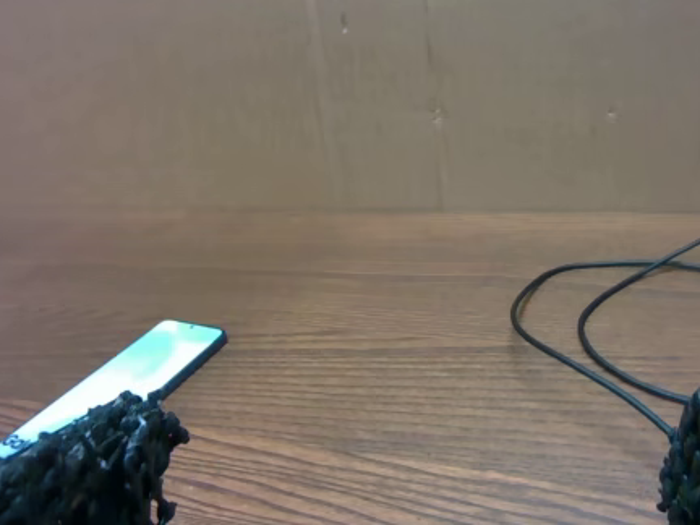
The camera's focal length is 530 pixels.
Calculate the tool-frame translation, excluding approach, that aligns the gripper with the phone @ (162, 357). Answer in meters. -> Move the gripper 0.212 meters to the left and 0.197 meters down.
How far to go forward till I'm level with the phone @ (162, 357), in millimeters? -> 269 millimeters more.
